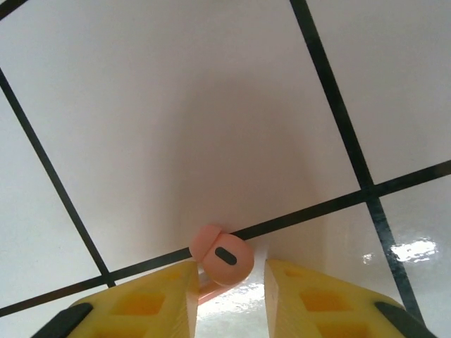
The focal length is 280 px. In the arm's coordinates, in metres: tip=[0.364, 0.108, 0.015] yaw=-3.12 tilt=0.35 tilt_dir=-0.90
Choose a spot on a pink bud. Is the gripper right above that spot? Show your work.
Pink bud: pixel (224, 258)
Going straight down, the gripper lands at: (231, 274)
Error right in the picture: about -0.002 m
Error up in the picture: about 0.008 m
Picture right, in the arm's axes = (cos(yaw), sin(yaw)) = (cos(-3.12), sin(-3.12)) = (-1.000, -0.022)
Picture up, in the arm's axes = (-sin(yaw), cos(yaw)) = (0.022, -1.000)
Move = error right * picture right + error up * picture up = -0.002 * (-1.000, -0.022) + 0.008 * (0.022, -1.000) = (0.002, -0.008) m
New position = tip + move = (0.364, 0.108) + (0.002, -0.008) = (0.366, 0.100) m
Length of the move = sqrt(0.002^2 + (-0.008)^2) = 0.008 m
Lined up (within 0.02 m)? 0.008 < 0.02, so yes
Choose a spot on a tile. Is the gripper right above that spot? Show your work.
Tile: pixel (212, 105)
Going straight down, the gripper lands at: (231, 274)
Error right in the picture: about -0.006 m
Error up in the picture: about 0.055 m
Picture right, in the arm's axes = (cos(yaw), sin(yaw)) = (cos(-3.12), sin(-3.12)) = (-1.000, -0.022)
Picture up, in the arm's axes = (-sin(yaw), cos(yaw)) = (0.022, -1.000)
Move = error right * picture right + error up * picture up = -0.006 * (-1.000, -0.022) + 0.055 * (0.022, -1.000) = (0.007, -0.055) m
New position = tip + move = (0.364, 0.108) + (0.007, -0.055) = (0.371, 0.053) m
Length of the move = sqrt(0.007^2 + (-0.055)^2) = 0.055 m
Lined up (within 0.02 m)? 0.055 >= 0.02, so no
